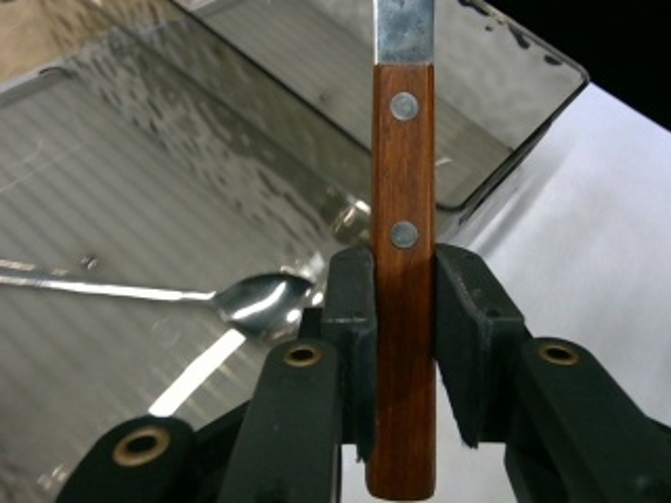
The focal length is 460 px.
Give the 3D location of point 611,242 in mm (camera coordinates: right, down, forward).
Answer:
(188, -6, 297)

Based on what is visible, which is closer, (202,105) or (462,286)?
(462,286)

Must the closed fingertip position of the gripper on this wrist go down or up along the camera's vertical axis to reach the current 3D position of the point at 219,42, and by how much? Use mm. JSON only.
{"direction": "up", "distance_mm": 108}

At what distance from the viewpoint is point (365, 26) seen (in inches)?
13.59

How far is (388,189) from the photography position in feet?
0.282

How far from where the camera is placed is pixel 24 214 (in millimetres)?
245

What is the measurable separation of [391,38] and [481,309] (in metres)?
0.053

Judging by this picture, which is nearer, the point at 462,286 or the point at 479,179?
the point at 462,286

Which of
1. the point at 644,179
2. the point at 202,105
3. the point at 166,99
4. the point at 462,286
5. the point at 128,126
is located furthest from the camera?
the point at 644,179

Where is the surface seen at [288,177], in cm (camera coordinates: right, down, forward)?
(-2.1, -3.4, 21.2)

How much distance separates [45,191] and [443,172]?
234 mm

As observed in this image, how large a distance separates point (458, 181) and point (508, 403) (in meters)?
0.246

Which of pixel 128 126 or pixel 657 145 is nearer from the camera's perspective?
pixel 128 126

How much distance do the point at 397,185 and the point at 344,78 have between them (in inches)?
10.65

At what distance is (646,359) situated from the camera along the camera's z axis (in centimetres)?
25.8

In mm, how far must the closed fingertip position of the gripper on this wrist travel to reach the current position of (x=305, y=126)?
126

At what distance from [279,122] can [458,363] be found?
180 millimetres

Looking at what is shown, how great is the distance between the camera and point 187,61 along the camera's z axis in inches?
9.98

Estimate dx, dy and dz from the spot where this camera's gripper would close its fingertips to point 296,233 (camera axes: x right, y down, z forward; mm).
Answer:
(-37, -17, 135)

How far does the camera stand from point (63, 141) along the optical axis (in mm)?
270

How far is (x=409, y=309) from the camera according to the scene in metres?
0.088

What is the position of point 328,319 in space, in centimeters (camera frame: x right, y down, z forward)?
(-0.1, 1.1, 7.1)

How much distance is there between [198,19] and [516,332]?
0.719 ft

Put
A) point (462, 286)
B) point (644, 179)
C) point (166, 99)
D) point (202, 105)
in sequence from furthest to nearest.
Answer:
point (644, 179) > point (166, 99) > point (202, 105) > point (462, 286)

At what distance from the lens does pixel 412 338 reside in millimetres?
88

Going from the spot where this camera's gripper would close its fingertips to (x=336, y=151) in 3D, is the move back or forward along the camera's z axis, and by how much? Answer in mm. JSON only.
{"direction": "forward", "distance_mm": 97}

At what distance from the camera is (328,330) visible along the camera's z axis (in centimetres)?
7.1
